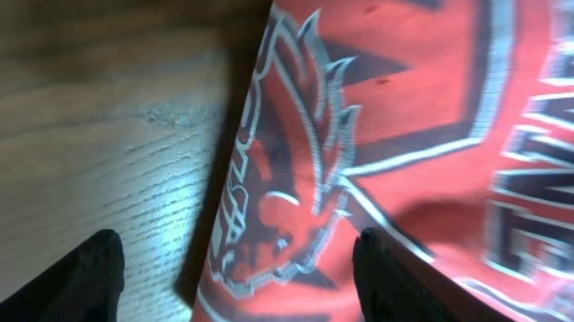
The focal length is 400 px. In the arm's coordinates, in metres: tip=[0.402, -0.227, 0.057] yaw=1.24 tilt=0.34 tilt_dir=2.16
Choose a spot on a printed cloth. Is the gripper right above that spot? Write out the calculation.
Printed cloth: pixel (422, 107)
Where the gripper would land: (203, 164)
Gap right in the image ≈ 0.062 m
Gap up in the image ≈ 0.029 m
Image right, in the arm's axes = (cos(yaw), sin(yaw)) = (cos(1.24), sin(1.24)) = (0.325, 0.946)
Image up, in the arm's axes = (-sin(yaw), cos(yaw)) = (-0.946, 0.325)
Move = gap right × image right + gap up × image up = 0.062 × (0.325, 0.946) + 0.029 × (-0.946, 0.325) = (-0.007, 0.068) m
Goal = tip + move = (0.402, -0.227) + (-0.007, 0.068) = (0.395, -0.159) m
Length of the move = √((-0.007)² + 0.068²) = 0.068 m
Lined up (within 0.02 m)? 0.068 ≥ 0.02, so no
